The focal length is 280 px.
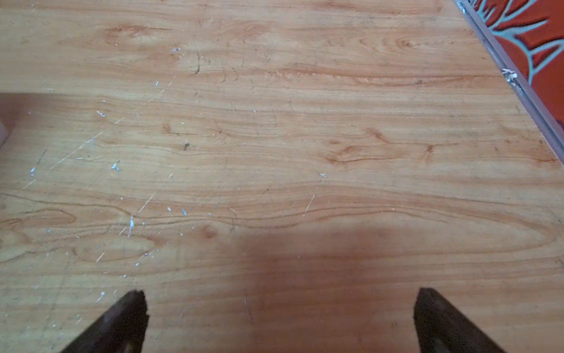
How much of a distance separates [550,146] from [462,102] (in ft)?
0.235

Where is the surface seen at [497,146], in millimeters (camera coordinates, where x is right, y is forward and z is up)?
(171, 224, 23)

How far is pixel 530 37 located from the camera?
0.324 meters

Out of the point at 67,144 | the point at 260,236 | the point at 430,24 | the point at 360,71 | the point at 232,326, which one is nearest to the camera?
the point at 232,326

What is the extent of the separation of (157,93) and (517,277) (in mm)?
276

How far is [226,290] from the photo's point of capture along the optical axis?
0.162m

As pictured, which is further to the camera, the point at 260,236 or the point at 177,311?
the point at 260,236

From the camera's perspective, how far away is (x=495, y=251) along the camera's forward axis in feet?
0.598

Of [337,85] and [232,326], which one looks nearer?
[232,326]

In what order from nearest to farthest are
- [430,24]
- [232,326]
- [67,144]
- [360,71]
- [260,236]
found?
[232,326] → [260,236] → [67,144] → [360,71] → [430,24]

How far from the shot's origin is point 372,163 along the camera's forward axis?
20.8cm

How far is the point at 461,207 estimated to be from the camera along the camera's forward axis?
0.195 metres

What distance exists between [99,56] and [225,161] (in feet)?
0.527

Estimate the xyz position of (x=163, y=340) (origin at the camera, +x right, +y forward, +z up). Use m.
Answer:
(-0.059, 0.150, -0.075)

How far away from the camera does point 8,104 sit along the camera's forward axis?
21.3 cm

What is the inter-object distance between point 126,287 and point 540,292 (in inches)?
9.24

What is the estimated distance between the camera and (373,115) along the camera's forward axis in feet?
0.757

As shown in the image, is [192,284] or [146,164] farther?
[146,164]

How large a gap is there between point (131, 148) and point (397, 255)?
0.189m

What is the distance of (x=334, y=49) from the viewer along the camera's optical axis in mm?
271

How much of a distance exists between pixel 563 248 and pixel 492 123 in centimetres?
9.7

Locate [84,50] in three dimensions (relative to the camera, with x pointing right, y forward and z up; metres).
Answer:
(-0.181, 0.249, 0.108)

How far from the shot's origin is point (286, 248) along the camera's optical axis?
17.5cm
